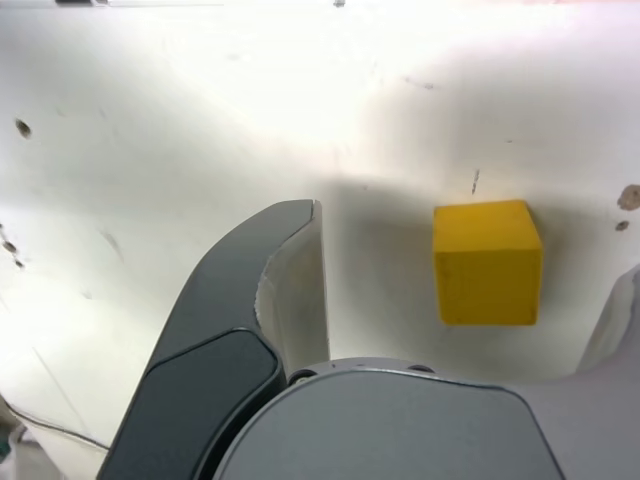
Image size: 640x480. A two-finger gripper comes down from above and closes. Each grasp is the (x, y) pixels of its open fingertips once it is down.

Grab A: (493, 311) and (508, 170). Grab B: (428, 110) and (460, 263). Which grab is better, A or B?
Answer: A

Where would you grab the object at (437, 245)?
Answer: [[414, 251], [556, 248]]

